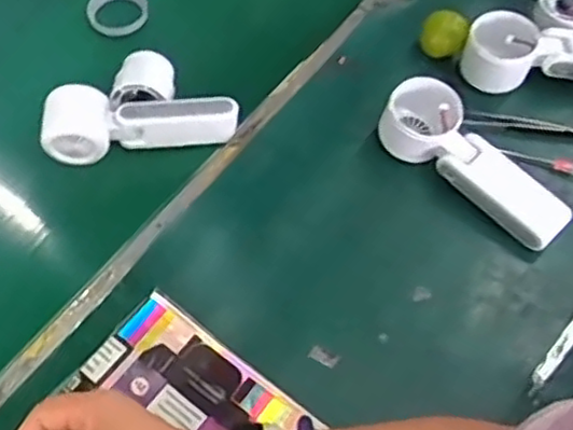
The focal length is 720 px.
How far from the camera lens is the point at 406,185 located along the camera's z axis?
62.0 centimetres

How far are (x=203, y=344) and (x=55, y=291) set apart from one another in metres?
0.703

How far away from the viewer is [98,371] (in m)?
0.526

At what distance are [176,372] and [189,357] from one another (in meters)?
0.015

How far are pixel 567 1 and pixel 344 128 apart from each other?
23.2cm

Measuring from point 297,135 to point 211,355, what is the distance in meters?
0.204

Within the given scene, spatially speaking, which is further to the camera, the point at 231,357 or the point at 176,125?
the point at 176,125

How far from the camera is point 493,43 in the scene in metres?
0.657

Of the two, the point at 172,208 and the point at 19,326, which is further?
the point at 19,326

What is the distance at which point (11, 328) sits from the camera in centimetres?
111.5

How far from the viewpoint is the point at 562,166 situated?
631 mm

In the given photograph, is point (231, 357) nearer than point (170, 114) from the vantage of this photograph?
Yes

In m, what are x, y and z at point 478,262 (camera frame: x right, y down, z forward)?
(0.151, 0.038, 0.593)

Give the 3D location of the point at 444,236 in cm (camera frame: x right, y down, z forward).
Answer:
(12.7, 1.8, 60.5)

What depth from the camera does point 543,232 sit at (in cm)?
58.6

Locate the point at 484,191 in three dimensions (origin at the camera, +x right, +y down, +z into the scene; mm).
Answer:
(156, -19, 596)

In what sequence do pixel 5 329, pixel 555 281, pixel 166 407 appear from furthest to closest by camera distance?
pixel 5 329 > pixel 555 281 > pixel 166 407

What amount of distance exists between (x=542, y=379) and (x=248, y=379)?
8.25 inches

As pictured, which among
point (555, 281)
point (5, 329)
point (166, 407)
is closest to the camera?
point (166, 407)

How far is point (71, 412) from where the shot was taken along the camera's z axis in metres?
0.455

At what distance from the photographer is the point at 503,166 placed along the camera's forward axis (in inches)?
23.65

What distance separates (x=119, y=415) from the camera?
0.452m

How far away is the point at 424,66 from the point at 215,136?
0.208 meters
